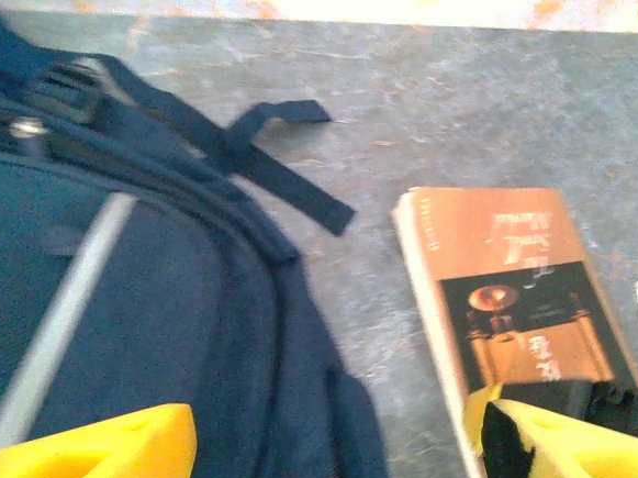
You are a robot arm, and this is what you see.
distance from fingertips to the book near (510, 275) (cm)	24.4
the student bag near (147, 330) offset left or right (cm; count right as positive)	-7.9
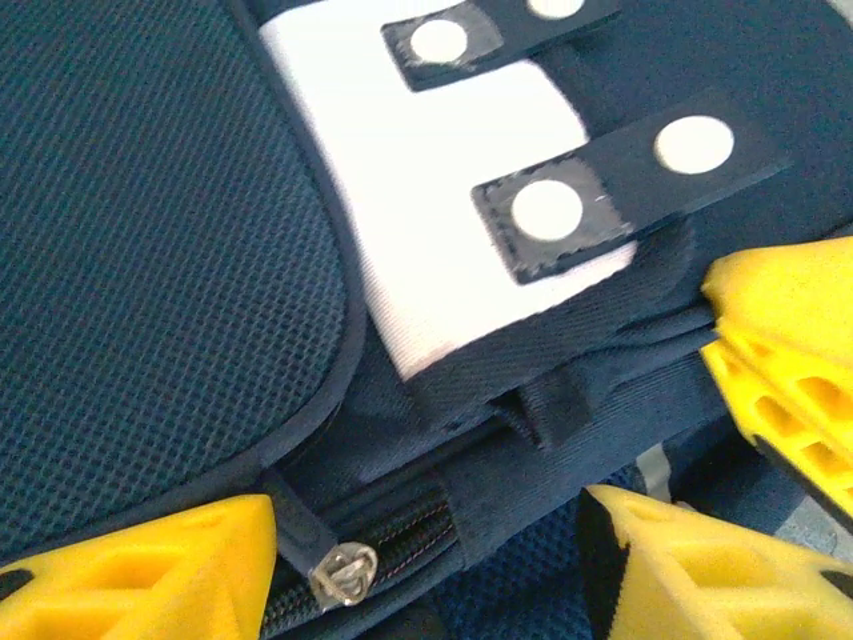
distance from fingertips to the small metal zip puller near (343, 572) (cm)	2.0
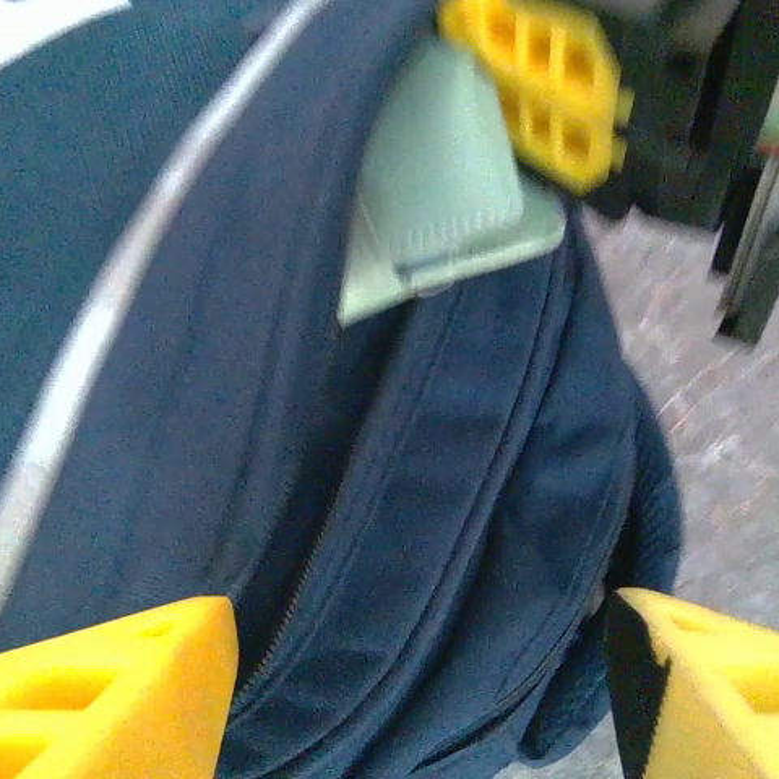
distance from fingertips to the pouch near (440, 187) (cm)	10.3
